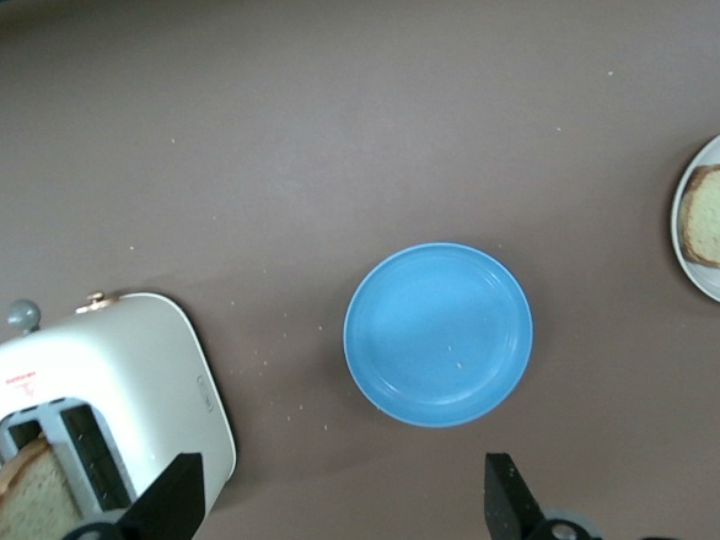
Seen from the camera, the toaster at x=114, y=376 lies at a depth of 366 millimeters.
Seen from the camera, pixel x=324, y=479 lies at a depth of 541 millimeters.
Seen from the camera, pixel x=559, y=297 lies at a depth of 511 millimeters.
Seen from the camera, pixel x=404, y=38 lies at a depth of 480 millimeters.
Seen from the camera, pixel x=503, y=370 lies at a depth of 509 millimeters.
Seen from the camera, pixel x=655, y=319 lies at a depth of 513 millimeters.
